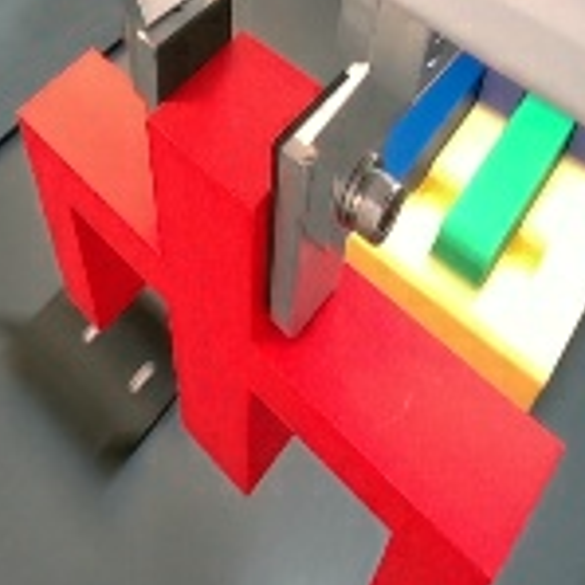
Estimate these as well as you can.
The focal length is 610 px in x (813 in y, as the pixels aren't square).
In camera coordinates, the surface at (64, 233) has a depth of 0.20 meters.
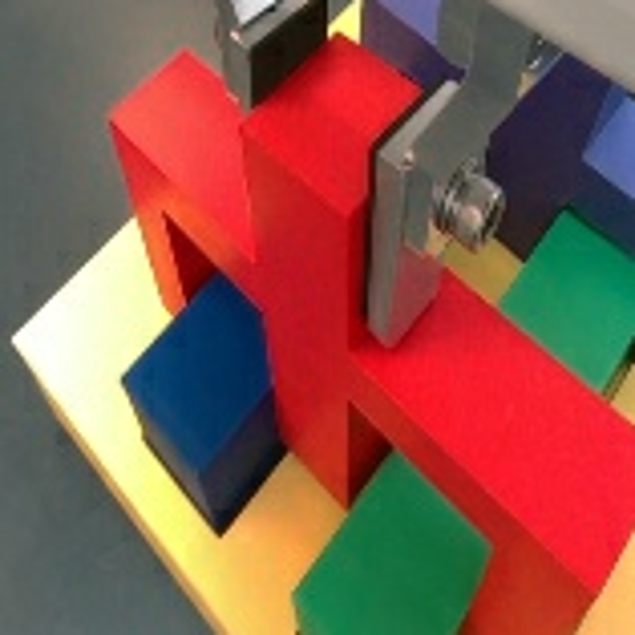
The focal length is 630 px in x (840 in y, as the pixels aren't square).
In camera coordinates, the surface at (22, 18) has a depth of 0.38 meters.
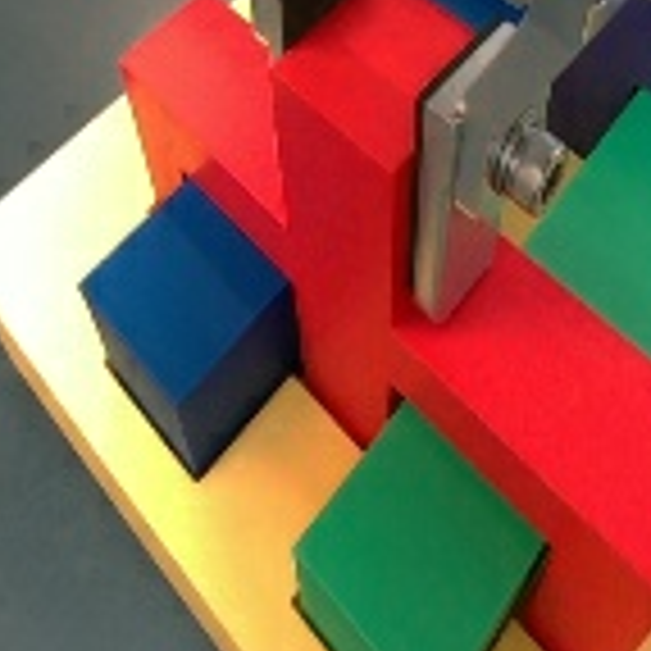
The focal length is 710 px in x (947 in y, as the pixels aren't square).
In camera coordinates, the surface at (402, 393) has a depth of 0.15 meters.
